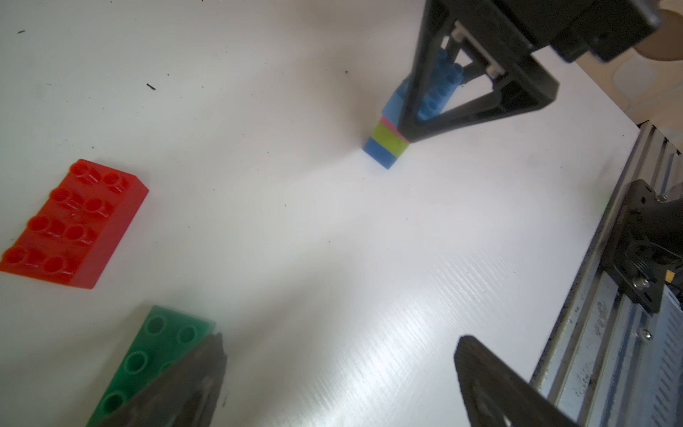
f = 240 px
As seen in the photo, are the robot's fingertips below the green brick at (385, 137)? yes
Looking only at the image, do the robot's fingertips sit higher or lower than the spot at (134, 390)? higher
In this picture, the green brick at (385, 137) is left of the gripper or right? right
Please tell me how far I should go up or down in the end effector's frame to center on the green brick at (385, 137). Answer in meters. 0.050 up
